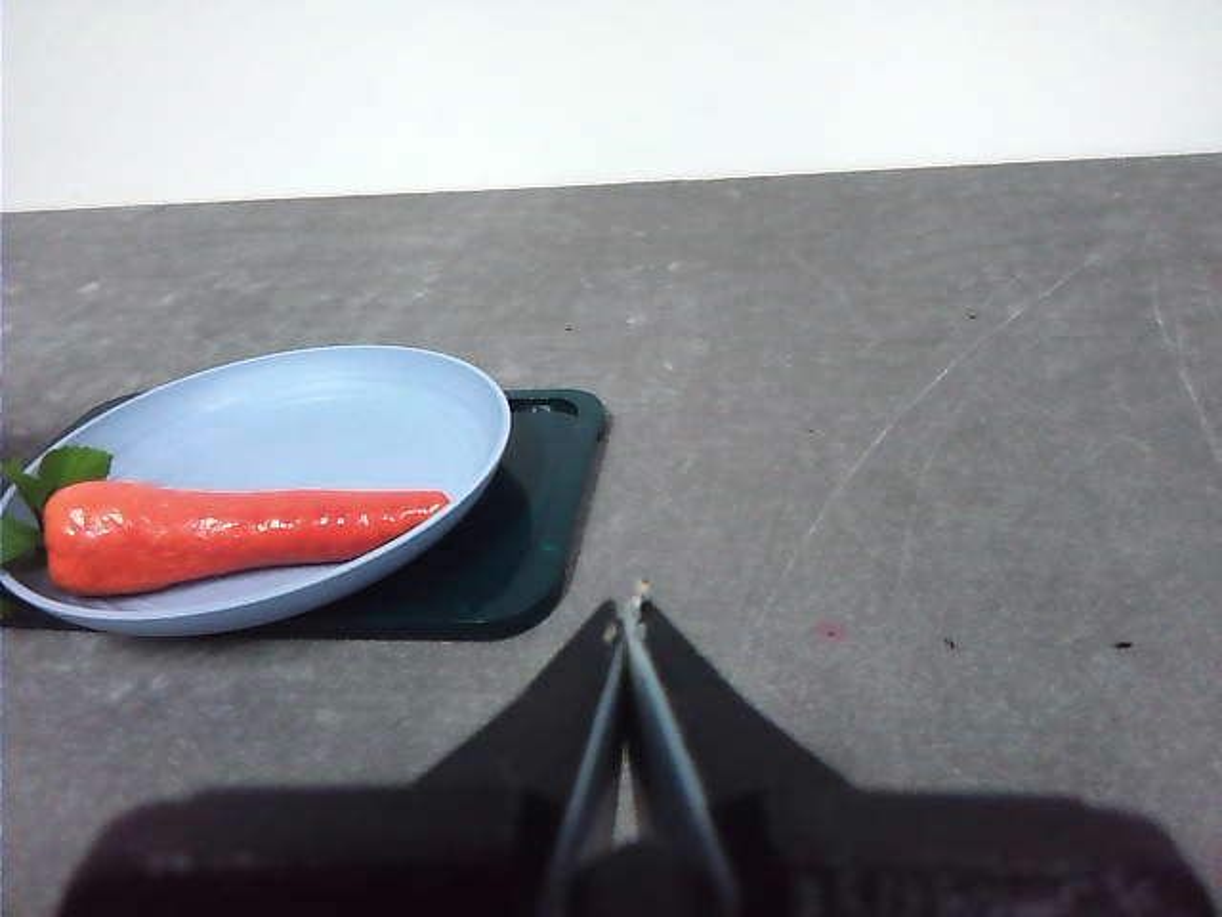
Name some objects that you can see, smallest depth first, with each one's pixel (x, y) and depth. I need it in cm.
1. orange toy carrot: [100, 535], 29.5 cm
2. dark green tray: [506, 562], 32.3 cm
3. light blue plate: [369, 417], 40.7 cm

